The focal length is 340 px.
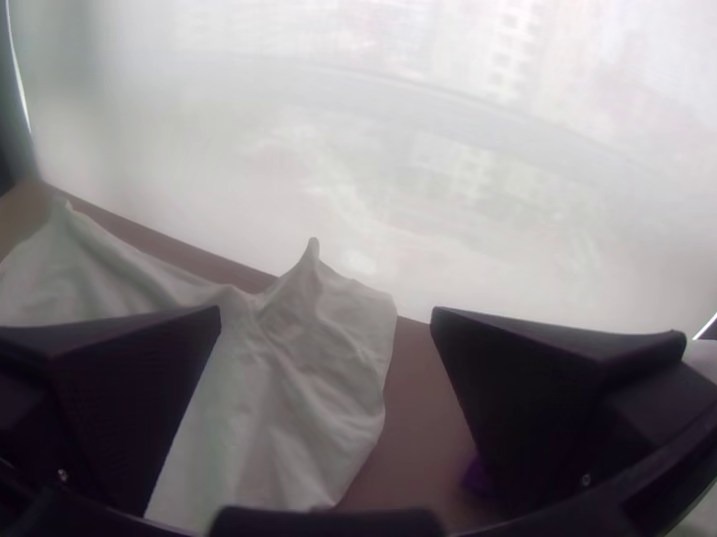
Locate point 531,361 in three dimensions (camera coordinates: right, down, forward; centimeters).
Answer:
(3.7, 2.1, 6.5)

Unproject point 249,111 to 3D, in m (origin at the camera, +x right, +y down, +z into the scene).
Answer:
(-0.172, -0.248, 0.484)

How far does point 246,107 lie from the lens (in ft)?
1.576

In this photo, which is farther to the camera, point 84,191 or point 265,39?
point 84,191

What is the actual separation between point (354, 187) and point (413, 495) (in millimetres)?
432

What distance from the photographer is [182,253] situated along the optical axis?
0.413m

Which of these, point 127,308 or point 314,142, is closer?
point 127,308

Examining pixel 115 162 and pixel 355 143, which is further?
pixel 115 162

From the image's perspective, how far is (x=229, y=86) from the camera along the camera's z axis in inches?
18.05

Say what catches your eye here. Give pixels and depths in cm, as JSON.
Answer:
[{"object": "shirt", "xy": [268, 398], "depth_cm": 30.7}]

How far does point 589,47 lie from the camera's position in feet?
0.963

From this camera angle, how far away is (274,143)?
20.10 inches

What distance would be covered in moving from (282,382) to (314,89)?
389 mm

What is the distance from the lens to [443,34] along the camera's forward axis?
34.6 cm

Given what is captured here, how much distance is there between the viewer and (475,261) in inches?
21.32

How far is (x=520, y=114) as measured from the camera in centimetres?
38.9

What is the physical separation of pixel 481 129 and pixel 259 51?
341mm

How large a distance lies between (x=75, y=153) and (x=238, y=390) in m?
0.821
